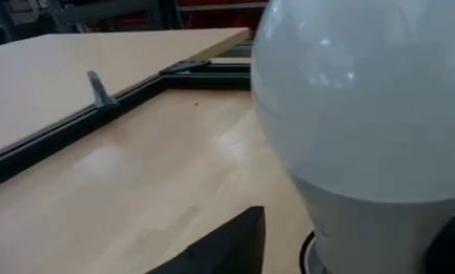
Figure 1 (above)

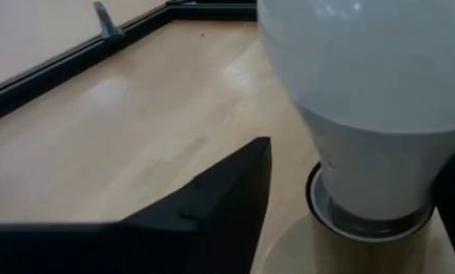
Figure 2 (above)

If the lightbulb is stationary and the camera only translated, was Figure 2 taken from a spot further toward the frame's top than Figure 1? no
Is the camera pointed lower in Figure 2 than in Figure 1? yes
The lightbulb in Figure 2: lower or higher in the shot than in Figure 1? higher
